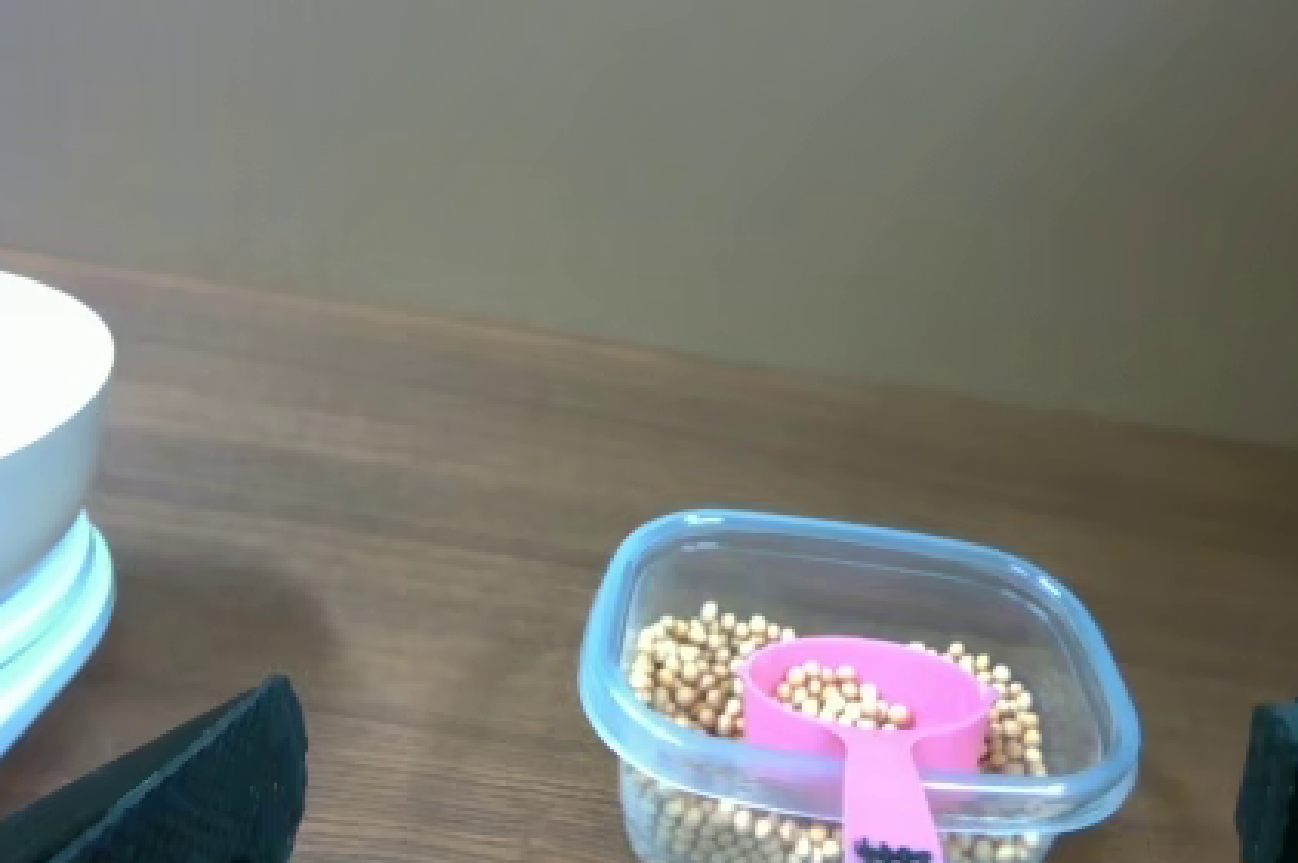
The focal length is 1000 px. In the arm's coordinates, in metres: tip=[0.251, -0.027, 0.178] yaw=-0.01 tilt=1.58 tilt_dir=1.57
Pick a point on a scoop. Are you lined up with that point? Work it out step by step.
Scoop: at (895, 855)
Going straight down, the gripper lands: below the picture
Offset right in the picture ≈ 0.040 m
Offset up in the picture ≈ 0.077 m
Picture right, in the arm's axes = (cos(yaw), sin(yaw)) = (cos(-0.01), sin(-0.01)) = (1.000, -0.010)
Picture up, in the arm's axes = (-sin(yaw), cos(yaw)) = (0.010, 1.000)
Move = offset right * picture right + offset up * picture up = 0.040 * (1.000, -0.010) + 0.077 * (0.010, 1.000) = (0.041, 0.077) m
New position = tip + move = (0.251, -0.027) + (0.041, 0.077) = (0.292, 0.050) m
Distance to move = sqrt(0.041^2 + 0.077^2) = 0.087 m
Lined up (within 0.02 m)? 0.087 >= 0.02, so no
